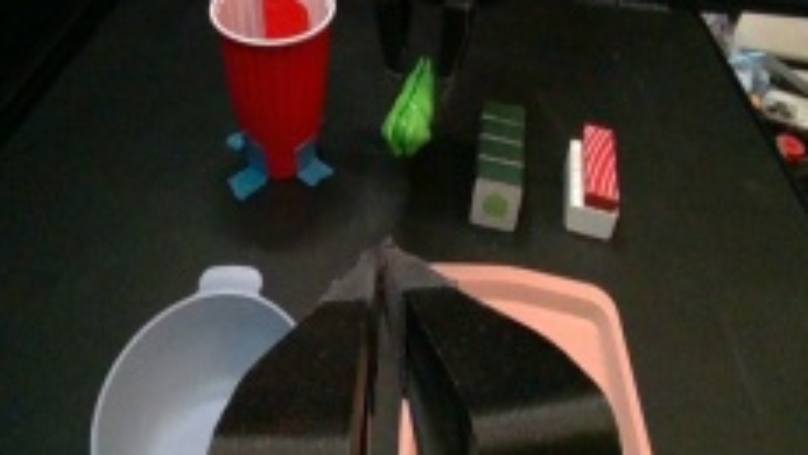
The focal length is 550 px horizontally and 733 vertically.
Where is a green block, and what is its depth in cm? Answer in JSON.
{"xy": [494, 166], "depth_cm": 47.7}
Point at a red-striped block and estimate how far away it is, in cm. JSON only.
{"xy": [599, 173], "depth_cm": 49.4}
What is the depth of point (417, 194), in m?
0.52
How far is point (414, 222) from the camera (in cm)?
49.7
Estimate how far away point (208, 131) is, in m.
0.57
